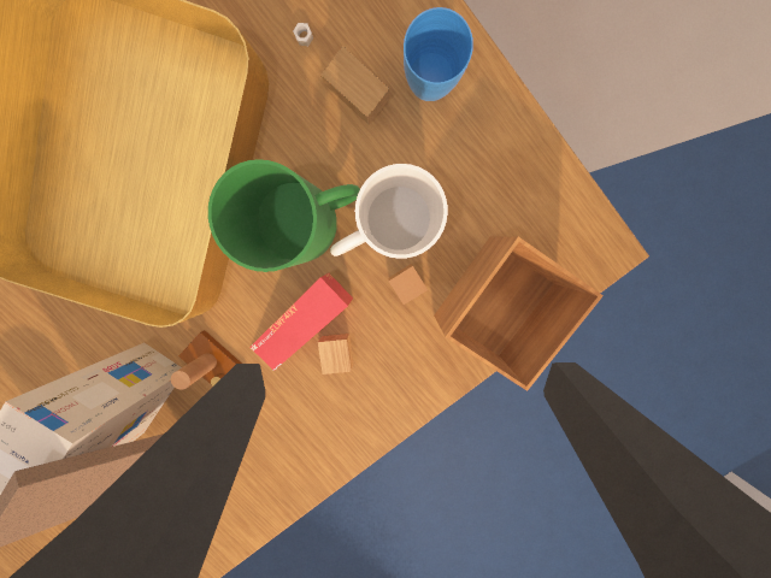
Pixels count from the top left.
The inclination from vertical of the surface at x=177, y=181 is 90°.
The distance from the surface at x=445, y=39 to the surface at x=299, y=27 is 15cm.
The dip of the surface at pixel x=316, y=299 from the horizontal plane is 18°.
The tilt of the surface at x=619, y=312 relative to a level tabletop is 0°.
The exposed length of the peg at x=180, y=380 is 5cm.
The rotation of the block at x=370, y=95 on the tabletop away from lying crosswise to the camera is 41°.
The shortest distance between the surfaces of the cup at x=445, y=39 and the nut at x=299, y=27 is 10cm.
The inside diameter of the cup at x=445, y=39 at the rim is 6cm.
